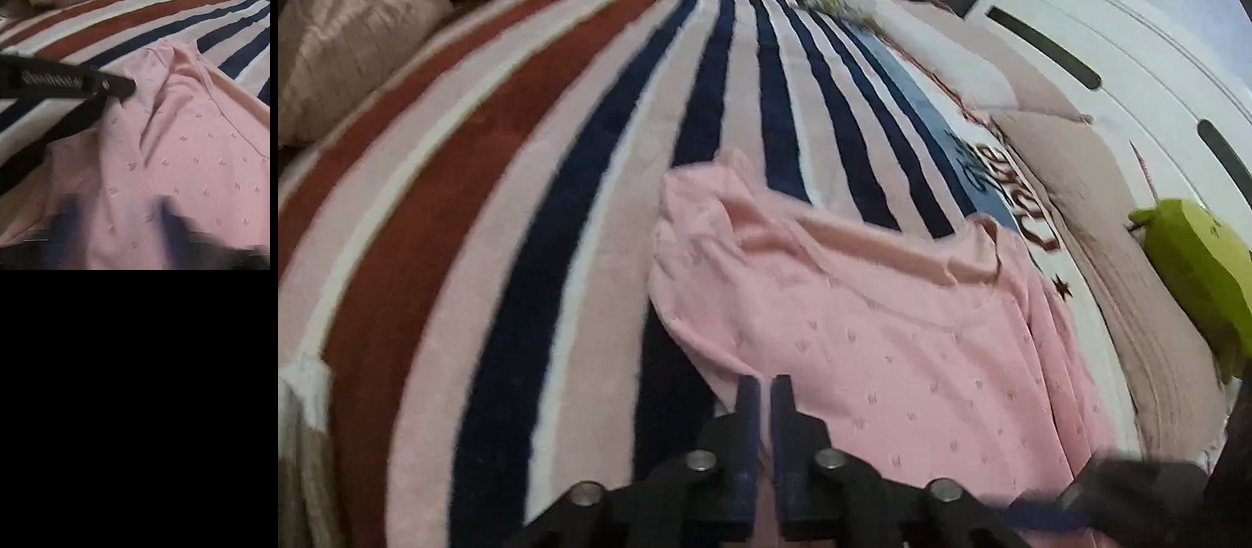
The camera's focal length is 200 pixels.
**Question:** How far apart are point (81, 58) and the garment near (200, 162) in real space, point to point?
**Answer:** Close to 21.5 centimeters.

**Question:** From the camera, how far is the garment near (200, 162)?
**Answer:** It's 15.2 centimeters away.

**Question:** Could you check if point (208, 103) is closer to the camera than 11 centimeters? Write 1 for yes and 0 for no.
**Answer:** 0

**Question:** How far back from the lens is point (174, 93)?
**Answer:** Close to 19.2 centimeters.

**Question:** How far apart are point (229, 21) and point (208, 103) in real space, point to point?
**Answer:** My estimate is 34.2 centimeters.

